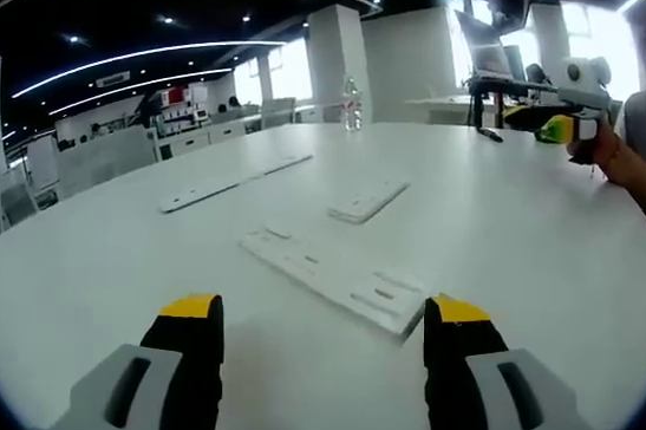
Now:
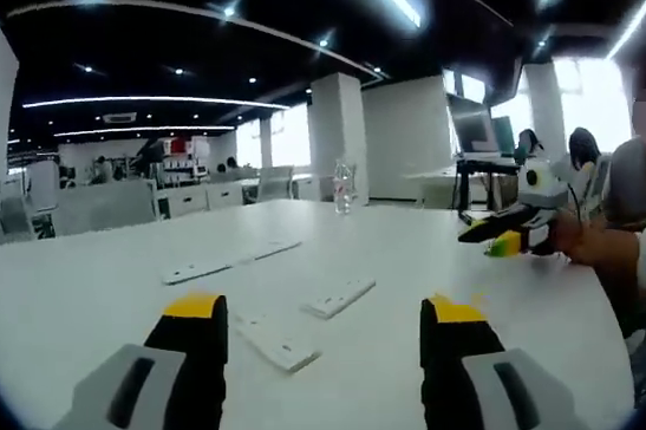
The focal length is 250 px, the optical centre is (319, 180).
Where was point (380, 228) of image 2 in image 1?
[397, 140]
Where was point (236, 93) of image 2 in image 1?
[231, 34]
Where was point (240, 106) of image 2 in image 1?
[236, 47]
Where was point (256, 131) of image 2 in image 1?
[254, 70]
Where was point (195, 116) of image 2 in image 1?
[190, 63]
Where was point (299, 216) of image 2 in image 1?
[307, 135]
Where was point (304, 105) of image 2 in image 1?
[301, 40]
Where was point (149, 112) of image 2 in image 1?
[142, 68]
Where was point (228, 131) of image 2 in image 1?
[225, 74]
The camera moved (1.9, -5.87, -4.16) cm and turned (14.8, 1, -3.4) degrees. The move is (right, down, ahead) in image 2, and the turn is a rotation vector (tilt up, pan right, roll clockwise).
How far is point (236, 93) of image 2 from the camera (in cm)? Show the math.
In image 1: (231, 34)
Lens distortion: too large to triangulate
Estimated depth ≈ 505.9 cm
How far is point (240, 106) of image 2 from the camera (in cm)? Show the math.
In image 1: (236, 47)
Lens distortion: too large to triangulate
Estimated depth ≈ 571.7 cm
